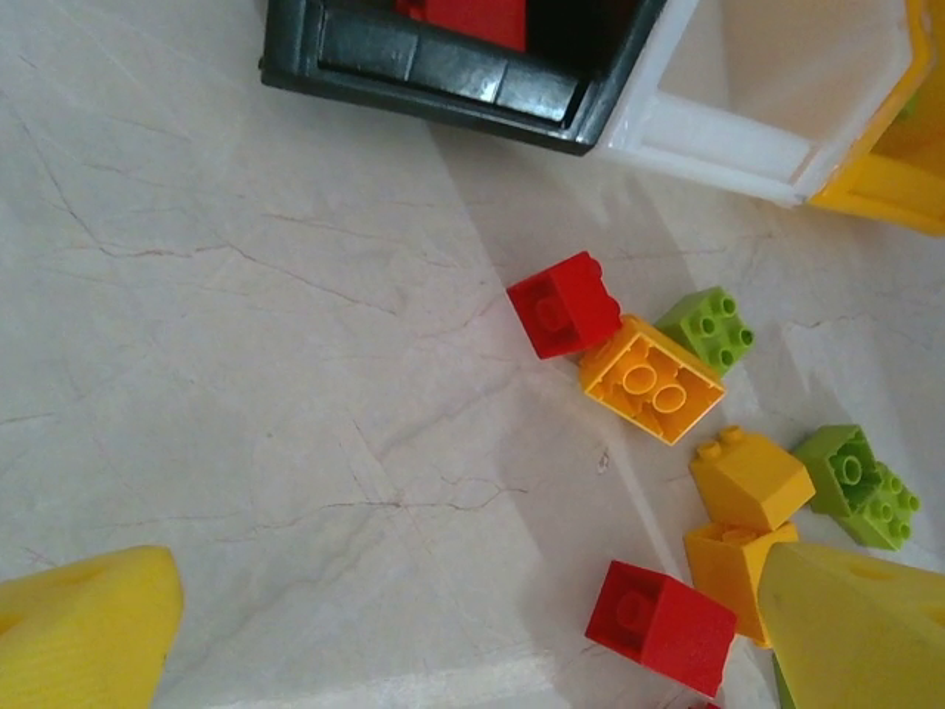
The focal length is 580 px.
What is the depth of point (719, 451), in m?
0.251
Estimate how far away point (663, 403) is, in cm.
22.7
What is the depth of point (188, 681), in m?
0.167
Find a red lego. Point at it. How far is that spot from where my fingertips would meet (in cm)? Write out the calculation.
Where the fingertips would meet: at (469, 575), depth ≈ 9.3 cm
Red lego: at (659, 625), depth ≈ 20.2 cm
Forward = object depth − fingertip depth = 20.2 − 9.3 = 10.9 cm
Right of the fingertips ≈ 6.8 cm
Down from the fingertips ≈ 5.9 cm
Total distance = √(forward² + right² + down²) = √(10.9² + 6.8² + 5.9²) = 14.1 cm
